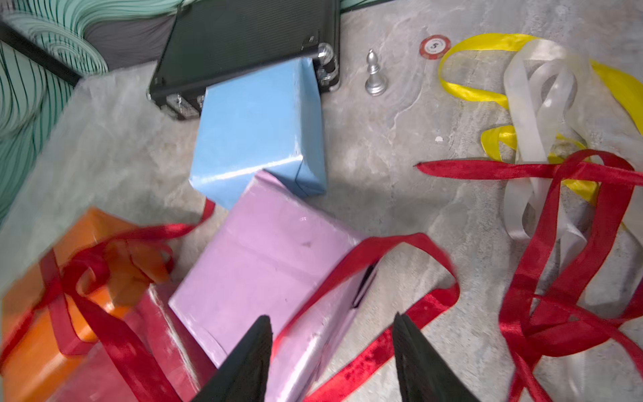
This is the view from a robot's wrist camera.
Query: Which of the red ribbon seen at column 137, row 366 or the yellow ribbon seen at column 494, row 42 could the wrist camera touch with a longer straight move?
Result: the yellow ribbon
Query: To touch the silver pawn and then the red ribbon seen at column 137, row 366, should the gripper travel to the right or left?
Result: left
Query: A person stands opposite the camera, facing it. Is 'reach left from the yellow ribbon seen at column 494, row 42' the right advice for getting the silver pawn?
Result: no
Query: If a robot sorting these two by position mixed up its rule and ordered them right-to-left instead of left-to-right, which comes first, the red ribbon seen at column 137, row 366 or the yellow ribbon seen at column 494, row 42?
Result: the yellow ribbon
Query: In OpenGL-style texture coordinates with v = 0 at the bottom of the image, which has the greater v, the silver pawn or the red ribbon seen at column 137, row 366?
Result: the silver pawn
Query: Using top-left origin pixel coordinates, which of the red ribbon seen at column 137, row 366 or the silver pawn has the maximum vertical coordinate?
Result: the red ribbon
